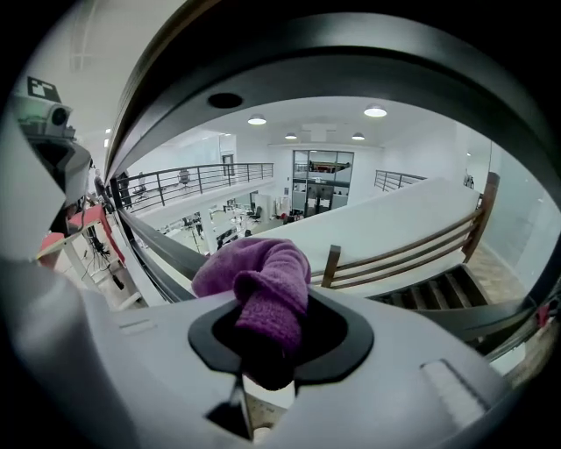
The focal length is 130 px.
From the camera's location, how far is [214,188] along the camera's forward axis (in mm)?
4411

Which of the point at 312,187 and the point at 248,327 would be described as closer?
the point at 248,327

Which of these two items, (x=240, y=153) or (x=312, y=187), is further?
(x=312, y=187)

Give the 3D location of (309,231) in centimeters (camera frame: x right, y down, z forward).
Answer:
(34.9, 13.4, 174.1)

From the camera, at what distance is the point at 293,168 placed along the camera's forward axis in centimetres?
740.2

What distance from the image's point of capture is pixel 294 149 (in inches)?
274.23

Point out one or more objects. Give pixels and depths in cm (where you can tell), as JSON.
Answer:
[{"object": "cloth", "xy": [262, 285], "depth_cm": 7.9}, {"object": "rail", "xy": [224, 173]}]

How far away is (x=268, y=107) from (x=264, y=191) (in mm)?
4865

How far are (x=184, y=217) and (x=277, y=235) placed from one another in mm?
2828

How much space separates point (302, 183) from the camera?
7640 millimetres

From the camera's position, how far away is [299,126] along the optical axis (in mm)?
5476

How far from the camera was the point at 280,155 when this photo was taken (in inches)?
282.18

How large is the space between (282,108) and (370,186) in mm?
5500

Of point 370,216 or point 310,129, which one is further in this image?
point 310,129

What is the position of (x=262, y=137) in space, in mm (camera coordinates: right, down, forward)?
(-1094, -4304, 6059)

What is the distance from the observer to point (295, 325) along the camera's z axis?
0.073 meters

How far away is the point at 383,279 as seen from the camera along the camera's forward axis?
4.795 ft

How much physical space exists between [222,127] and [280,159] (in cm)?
407.5
